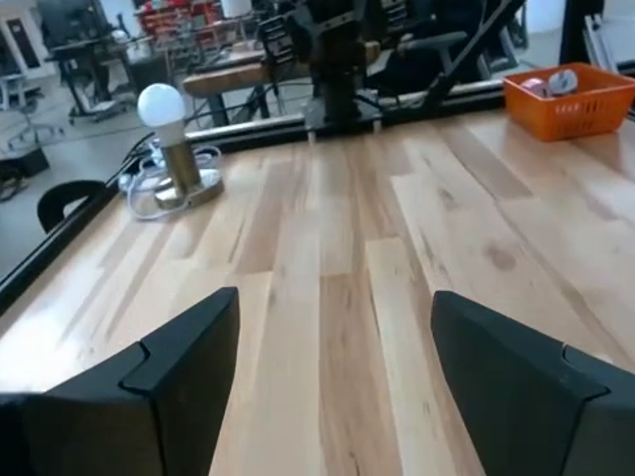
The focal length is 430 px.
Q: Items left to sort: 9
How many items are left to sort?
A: 9 items
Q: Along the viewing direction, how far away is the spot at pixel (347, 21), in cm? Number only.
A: 52.2
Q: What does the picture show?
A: A gripper's view over a wooden table with a small lamp with a round bulb on the left and an orange basket on the right, and a cluttered room behind.
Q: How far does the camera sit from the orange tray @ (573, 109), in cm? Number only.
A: 51.8
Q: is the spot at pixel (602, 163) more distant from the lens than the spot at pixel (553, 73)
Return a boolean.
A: False
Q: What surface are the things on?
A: A light wooden tabletop
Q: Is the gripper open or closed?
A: The gripper is open.
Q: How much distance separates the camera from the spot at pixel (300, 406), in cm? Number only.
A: 26.6
